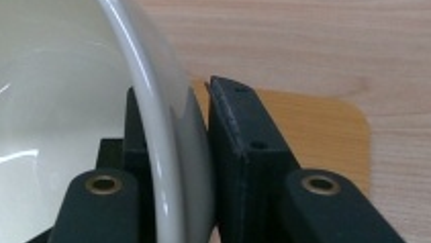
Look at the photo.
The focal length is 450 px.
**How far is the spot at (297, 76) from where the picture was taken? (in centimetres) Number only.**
21.7

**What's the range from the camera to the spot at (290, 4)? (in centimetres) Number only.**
23.9

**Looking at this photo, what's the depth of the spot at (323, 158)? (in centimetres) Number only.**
19.5

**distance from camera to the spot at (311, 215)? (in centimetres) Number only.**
6.6

